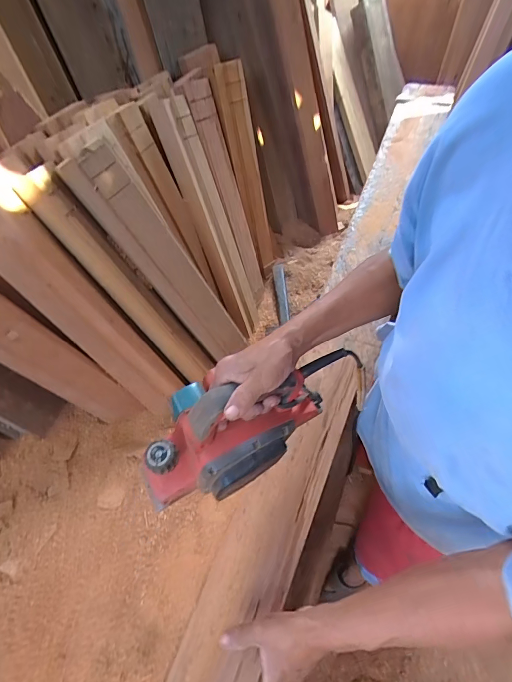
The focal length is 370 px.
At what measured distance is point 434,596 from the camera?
0.404 m

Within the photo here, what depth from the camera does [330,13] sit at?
2.023 metres

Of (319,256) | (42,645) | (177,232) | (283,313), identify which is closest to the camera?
(42,645)

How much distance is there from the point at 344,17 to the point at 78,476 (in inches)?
93.63

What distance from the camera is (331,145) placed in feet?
6.276

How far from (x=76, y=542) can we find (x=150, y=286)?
0.543 m

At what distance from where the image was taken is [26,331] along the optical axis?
739 millimetres

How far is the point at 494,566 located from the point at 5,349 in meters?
0.840

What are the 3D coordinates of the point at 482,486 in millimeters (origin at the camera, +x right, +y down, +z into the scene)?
(204, 131, 337)

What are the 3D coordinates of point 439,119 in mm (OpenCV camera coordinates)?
(669, -807, 1358)

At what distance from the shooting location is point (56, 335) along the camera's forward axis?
0.775 m

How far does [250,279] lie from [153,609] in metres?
0.911

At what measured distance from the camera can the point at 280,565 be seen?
0.558 meters

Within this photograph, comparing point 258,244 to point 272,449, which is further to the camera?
point 258,244

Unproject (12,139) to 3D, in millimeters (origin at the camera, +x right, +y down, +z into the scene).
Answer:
(-473, -392, 726)

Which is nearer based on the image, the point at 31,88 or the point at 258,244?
the point at 31,88

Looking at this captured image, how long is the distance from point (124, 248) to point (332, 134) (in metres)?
1.546

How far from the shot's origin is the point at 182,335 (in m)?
0.921

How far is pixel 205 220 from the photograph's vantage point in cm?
103.0

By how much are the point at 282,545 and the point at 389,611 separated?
0.188 m

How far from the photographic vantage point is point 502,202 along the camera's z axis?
23.8 centimetres

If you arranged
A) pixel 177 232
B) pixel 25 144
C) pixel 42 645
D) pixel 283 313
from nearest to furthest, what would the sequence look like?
pixel 42 645 < pixel 25 144 < pixel 177 232 < pixel 283 313

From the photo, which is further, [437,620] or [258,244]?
[258,244]
